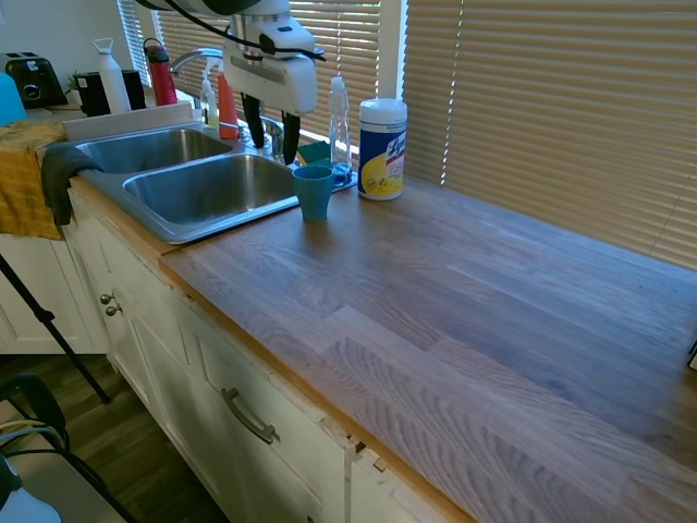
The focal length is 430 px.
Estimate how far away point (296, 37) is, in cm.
58.1
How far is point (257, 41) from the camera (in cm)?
59.0
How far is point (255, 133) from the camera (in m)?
0.748
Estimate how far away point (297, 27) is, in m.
0.600
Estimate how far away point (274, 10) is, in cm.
58.0
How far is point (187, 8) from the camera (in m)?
0.529
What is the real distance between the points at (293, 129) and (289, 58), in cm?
11.3
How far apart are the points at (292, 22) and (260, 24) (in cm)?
4.9
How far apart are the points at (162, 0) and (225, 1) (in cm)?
9.6
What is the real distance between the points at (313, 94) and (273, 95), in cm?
6.8
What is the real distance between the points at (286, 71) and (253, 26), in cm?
7.3
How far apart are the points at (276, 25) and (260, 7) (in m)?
0.029
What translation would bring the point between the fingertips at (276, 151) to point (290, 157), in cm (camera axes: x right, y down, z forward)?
2.9, 1.8, -3.4
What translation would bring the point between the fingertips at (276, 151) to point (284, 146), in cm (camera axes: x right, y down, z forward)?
2.2, 0.3, -4.8
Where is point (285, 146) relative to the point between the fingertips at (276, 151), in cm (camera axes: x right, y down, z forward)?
2.4, 0.4, -5.0
